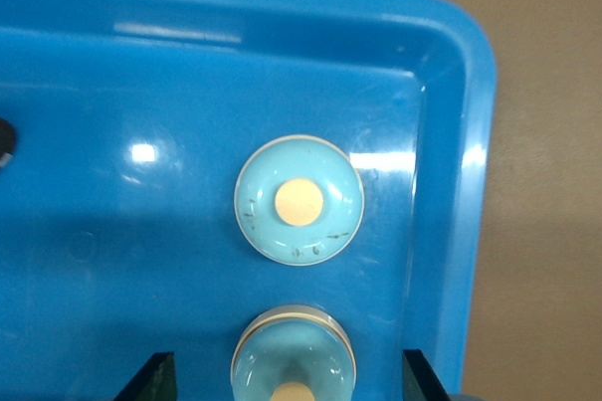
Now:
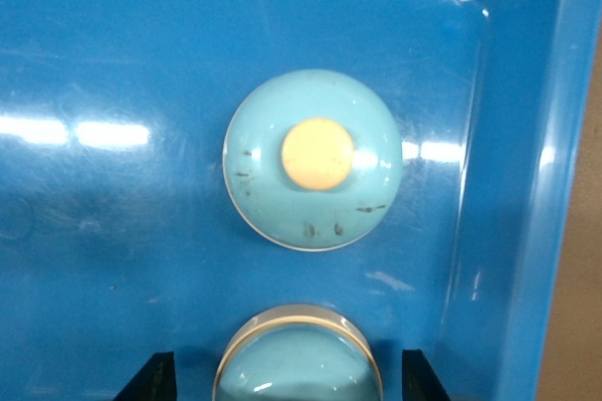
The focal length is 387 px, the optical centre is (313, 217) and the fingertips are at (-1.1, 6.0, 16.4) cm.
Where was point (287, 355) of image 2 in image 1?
[284, 341]
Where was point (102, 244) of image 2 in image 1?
[147, 264]
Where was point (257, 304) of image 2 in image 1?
[262, 305]
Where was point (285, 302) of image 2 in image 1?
[283, 303]
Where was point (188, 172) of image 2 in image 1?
[209, 210]
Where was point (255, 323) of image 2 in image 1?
[260, 319]
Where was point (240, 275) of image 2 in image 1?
[249, 283]
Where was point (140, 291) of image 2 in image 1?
[175, 298]
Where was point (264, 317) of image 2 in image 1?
[267, 315]
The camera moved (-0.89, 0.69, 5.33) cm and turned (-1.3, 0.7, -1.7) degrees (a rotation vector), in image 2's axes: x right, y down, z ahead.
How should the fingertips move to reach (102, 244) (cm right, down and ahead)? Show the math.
Same point in image 1: (147, 264)
Lens distortion: small
Corrected for the turn = (147, 264) rotated by (1.3, -0.7, 1.7) degrees = (141, 250)
Disparity in x = 141 - 102 = 39 px
Pixels from centre = 141 - 313 = -172 px
Depth = (focal length * move right - pixels from centre * move ahead) / disparity = (387 * (-0.89) - (-172) * 5.33) / 39 = (-344.43 - (-916.76)) / 39 = 572.33 / 39 = 14.7 cm
Right of the camera = (x - centre x) * depth / focal length = (102 - 313) * 14.7 / 387 = -8.0 cm
Down from the camera = (y - centre y) * depth / focal length = (244 - 217) * 14.7 / 387 = 1.0 cm
Offset = (right, down, depth) - fingertips = (-8.0, 1.0, 14.7) - (-1.1, 6.0, 16.4) = (-6.9, -5.0, -1.7) cm
Is that point where the fingertips would close? no
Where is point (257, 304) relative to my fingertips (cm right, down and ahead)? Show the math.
Same point in image 1: (262, 305)
Lens distortion: small
Corrected for the turn = (262, 305) rotated by (1.3, -0.7, 1.7) degrees = (255, 294)
Disparity in y = 294 - 304 = -10 px
Pixels from centre = 294 - 217 = 77 px
Depth = (focal length * move down - pixels from centre * move ahead) / disparity = (387 * 0.69 - 77 * 5.33) / (-10) = (267.03 - 410.41) / (-10) = -143.38 / (-10) = 14.3 cm
Right of the camera = (x - centre x) * depth / focal length = (257 - 313) * 14.3 / 387 = -2.1 cm
Down from the camera = (y - centre y) * depth / focal length = (304 - 217) * 14.3 / 387 = 3.2 cm
Offset = (right, down, depth) - fingertips = (-2.1, 3.2, 14.3) - (-1.1, 6.0, 16.4) = (-1.0, -2.8, -2.1) cm
Is that point where the fingertips would close? no
